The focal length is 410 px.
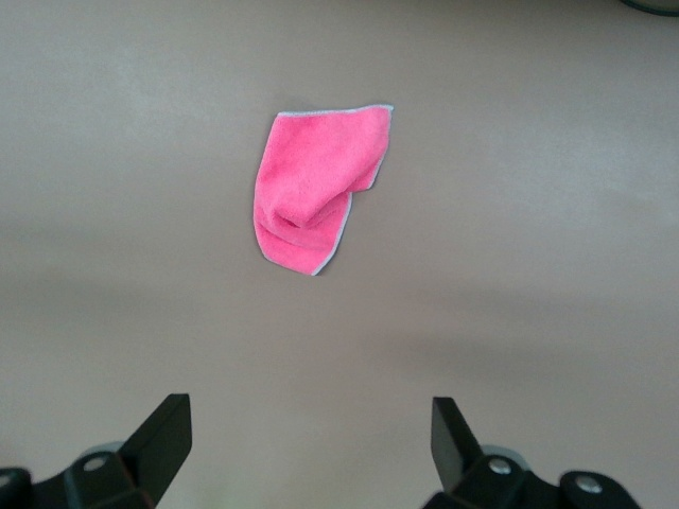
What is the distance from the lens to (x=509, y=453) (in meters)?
0.627

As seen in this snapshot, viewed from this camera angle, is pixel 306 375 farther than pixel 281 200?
Yes

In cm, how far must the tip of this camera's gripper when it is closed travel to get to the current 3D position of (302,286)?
41.9

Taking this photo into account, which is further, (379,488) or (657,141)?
(379,488)

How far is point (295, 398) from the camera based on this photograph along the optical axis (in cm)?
60.8

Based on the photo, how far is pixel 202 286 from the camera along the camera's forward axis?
0.578m

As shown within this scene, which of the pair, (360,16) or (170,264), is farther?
(170,264)

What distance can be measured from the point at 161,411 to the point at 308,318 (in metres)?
0.457

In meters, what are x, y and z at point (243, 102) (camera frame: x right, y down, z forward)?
(-0.129, -0.202, 0.536)

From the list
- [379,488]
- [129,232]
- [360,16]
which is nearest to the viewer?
[360,16]

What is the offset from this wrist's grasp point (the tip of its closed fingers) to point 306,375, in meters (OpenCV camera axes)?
(-0.042, 0.116, 0.438)

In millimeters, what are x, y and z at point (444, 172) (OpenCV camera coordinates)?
(137, -113, 554)

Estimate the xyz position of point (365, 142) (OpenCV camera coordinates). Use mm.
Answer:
(30, -149, 538)

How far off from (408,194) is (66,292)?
0.501m

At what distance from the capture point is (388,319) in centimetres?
58.8

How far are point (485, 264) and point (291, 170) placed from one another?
11.72 inches

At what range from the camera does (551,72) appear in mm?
532

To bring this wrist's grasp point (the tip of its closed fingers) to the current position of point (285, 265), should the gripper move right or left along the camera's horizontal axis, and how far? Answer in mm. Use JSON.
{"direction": "left", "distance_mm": 67}

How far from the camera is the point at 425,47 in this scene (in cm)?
52.5

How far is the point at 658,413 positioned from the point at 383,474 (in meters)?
0.428

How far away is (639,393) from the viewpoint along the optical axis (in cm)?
61.2

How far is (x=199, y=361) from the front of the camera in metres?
0.597

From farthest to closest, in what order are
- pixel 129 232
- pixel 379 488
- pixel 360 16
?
pixel 379 488 > pixel 129 232 > pixel 360 16

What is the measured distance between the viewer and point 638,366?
1.984 feet

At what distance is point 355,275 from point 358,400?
19.0 centimetres

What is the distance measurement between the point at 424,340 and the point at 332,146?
0.302 meters

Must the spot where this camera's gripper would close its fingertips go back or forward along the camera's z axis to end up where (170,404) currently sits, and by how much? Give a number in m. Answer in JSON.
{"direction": "back", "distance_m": 0.027}
